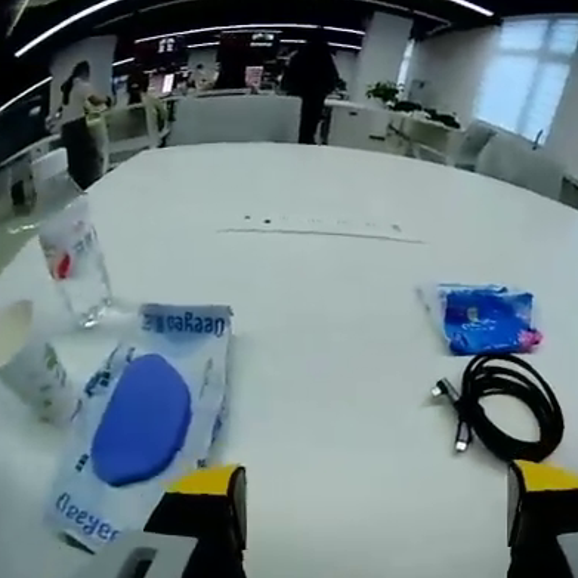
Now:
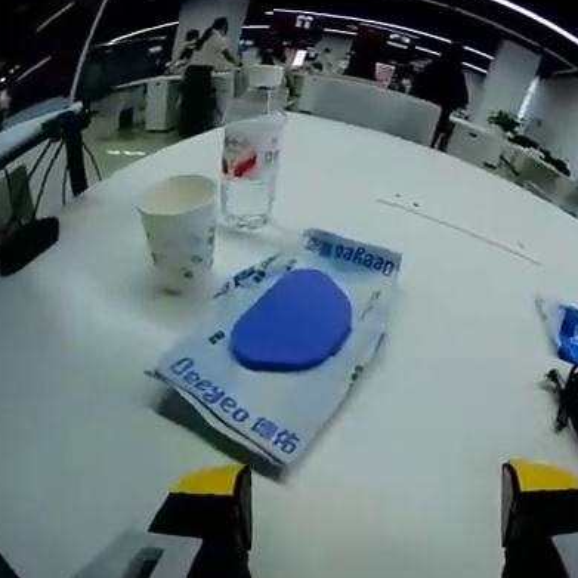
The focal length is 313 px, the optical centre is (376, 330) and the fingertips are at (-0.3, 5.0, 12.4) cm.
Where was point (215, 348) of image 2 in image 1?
[82, 474]
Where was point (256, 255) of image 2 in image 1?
[104, 350]
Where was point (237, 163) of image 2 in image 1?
[56, 266]
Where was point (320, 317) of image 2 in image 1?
[160, 408]
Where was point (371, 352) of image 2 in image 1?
[210, 439]
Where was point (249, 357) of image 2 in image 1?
[110, 474]
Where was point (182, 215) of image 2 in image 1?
[10, 362]
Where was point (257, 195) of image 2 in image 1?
[90, 285]
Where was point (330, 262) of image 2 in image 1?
[165, 336]
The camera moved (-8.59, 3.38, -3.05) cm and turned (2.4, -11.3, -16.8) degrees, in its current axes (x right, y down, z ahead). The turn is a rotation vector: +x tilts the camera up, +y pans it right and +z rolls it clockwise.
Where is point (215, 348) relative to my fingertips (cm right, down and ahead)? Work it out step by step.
Match in image 1: (82, 474)
Lens distortion: too large to triangulate
Depth by eye ~ 18.8 cm
Right of the camera ~ -10.8 cm
Down from the camera ~ 1.2 cm
Offset = (right, down, depth) - fingertips = (-10.8, 1.2, 18.8) - (-0.3, 5.0, 12.4) = (-10.5, -3.8, 6.4) cm
Between the fingers? no
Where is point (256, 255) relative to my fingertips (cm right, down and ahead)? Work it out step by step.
Match in image 1: (104, 350)
Lens distortion: too large to triangulate
Depth by eye ~ 28.3 cm
Right of the camera ~ -11.7 cm
Down from the camera ~ -7.4 cm
Offset = (right, down, depth) - fingertips = (-11.7, -7.4, 28.3) - (-0.3, 5.0, 12.4) = (-11.4, -12.4, 15.9) cm
Between the fingers? no
